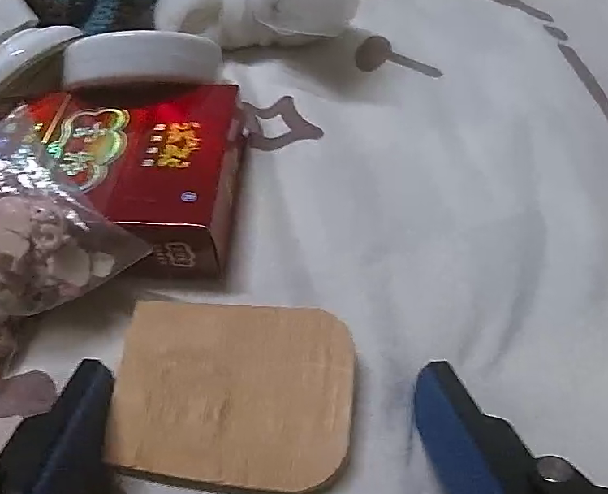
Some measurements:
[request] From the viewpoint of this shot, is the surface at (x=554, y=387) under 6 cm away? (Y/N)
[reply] N.
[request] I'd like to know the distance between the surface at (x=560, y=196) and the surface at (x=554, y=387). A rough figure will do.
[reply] 6 cm.
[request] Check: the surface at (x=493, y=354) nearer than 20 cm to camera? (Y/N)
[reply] Y.
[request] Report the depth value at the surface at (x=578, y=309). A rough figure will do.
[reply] 12 cm.
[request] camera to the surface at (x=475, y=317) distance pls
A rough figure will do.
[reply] 12 cm.
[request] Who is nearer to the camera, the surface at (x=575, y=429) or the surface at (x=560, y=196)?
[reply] The surface at (x=575, y=429).
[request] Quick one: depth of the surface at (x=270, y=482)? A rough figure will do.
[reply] 10 cm.
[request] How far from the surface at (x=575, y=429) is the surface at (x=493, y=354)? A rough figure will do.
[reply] 3 cm.
